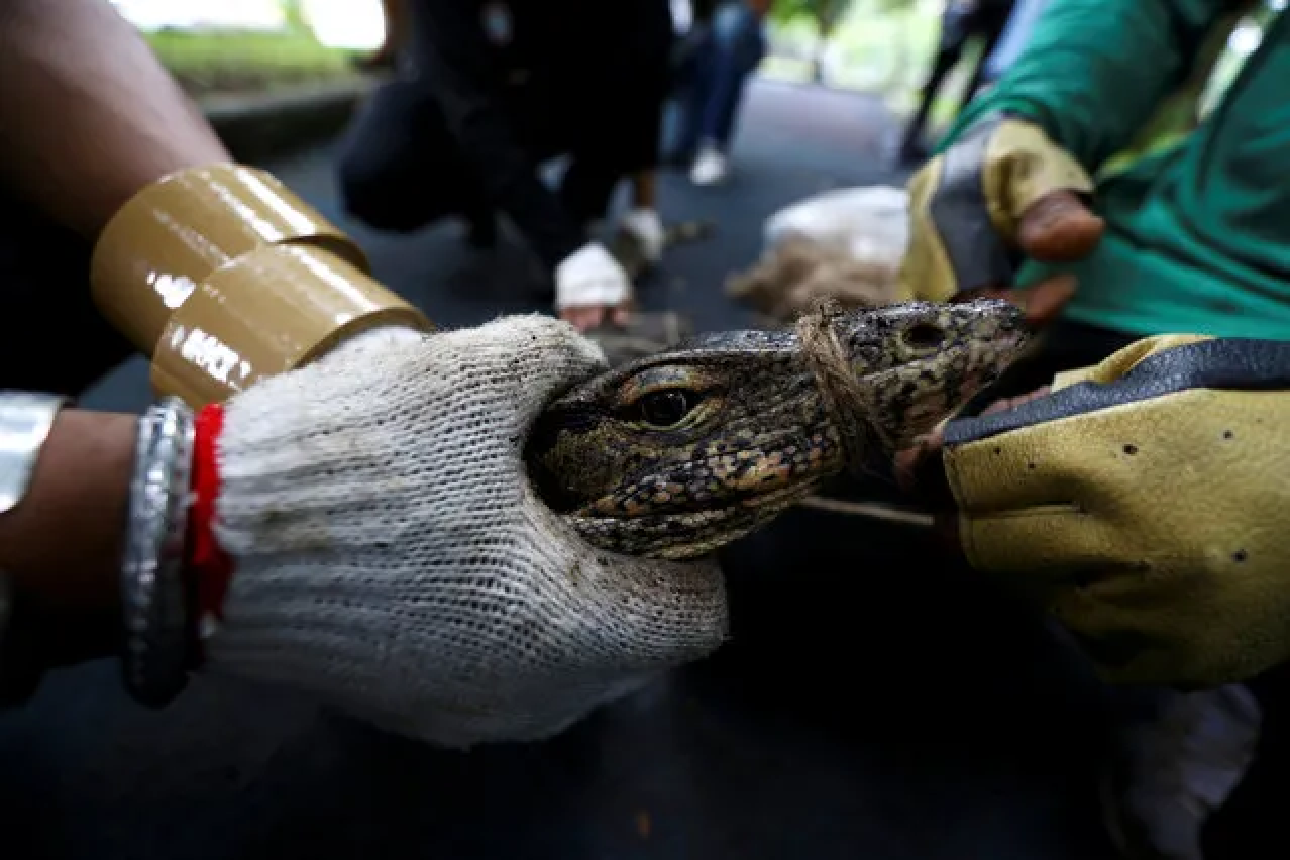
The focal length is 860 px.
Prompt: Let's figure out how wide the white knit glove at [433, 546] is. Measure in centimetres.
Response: 10.8 centimetres or so.

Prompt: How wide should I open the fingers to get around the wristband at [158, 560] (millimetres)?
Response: roughly 13 millimetres

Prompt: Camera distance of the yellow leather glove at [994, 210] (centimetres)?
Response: That's 32.4 centimetres.

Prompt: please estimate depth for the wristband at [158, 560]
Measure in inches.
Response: Its depth is about 7.0 inches.

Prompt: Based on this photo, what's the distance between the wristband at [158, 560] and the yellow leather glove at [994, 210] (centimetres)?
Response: ~29.7 centimetres

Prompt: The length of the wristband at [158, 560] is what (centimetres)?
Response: Estimated 6.5 centimetres.

